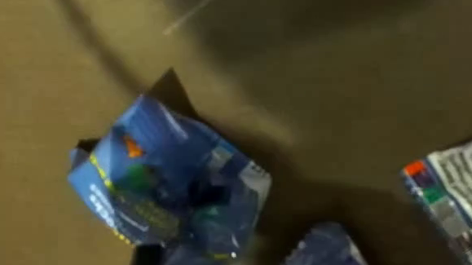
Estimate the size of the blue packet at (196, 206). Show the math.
Actual span ≈ 5.1 cm
Opposite edges: (105, 136), (246, 245)
Span in the image = √((246 - 105)² + (245 - 136)²) = 178 px
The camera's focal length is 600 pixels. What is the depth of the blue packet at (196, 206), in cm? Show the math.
Distance = focal length × actual span / span in the image = 600 × 5.1 / 178 = 17.2 cm
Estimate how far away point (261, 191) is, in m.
0.176
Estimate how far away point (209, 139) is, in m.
0.172
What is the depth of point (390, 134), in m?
0.156
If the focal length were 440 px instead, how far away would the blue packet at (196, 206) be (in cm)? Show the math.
Distance = focal length × actual span / span in the image = 440 × 5.1 / 178 = 12.6 cm
